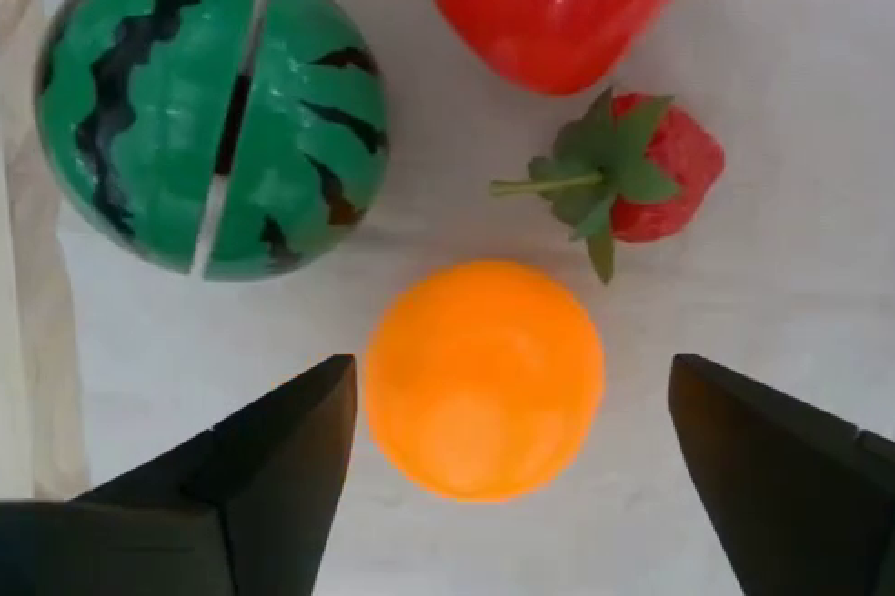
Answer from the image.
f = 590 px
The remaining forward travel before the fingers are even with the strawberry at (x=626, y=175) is 2 centimeters.
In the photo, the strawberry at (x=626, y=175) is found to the right of the gripper.
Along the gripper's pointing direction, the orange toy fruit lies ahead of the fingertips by 1 centimeter.
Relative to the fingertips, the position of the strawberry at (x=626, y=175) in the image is higher.
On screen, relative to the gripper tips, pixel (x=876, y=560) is lower.
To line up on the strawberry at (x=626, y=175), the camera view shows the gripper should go up.
